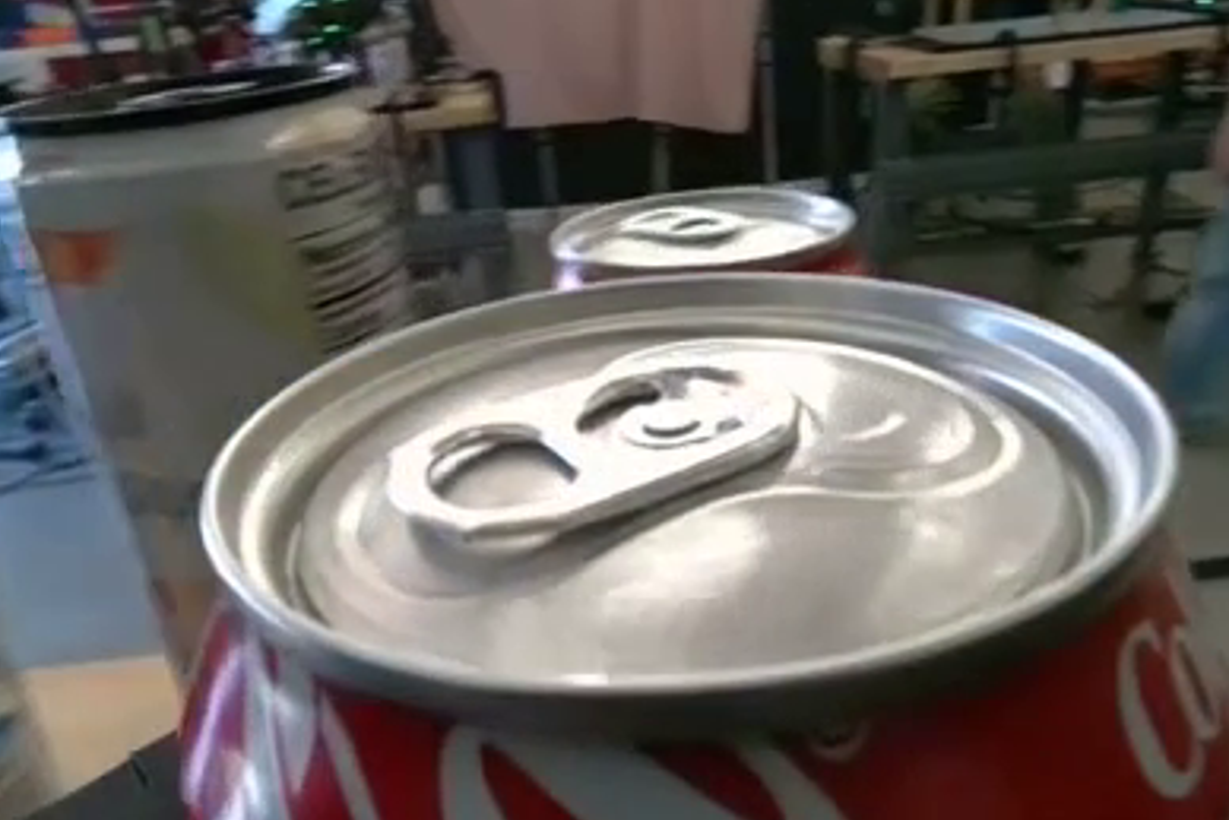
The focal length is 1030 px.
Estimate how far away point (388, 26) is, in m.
3.059
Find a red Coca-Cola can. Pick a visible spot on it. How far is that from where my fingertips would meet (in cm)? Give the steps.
Where the fingertips would meet: pixel (701, 684), depth ≈ 10.9 cm
Red Coca-Cola can: pixel (714, 777), depth ≈ 5.1 cm
Forward = object depth - fingertip depth = 5.1 - 10.9 = -5.8 cm
Right of the fingertips ≈ -0.5 cm
Down from the fingertips ≈ -0.5 cm
Total distance = √(forward² + right² + down²) = √((-5.8)² + (-0.5)² + (-0.5)²) = 5.8 cm
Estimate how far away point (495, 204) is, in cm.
298.5
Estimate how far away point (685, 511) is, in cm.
6.6
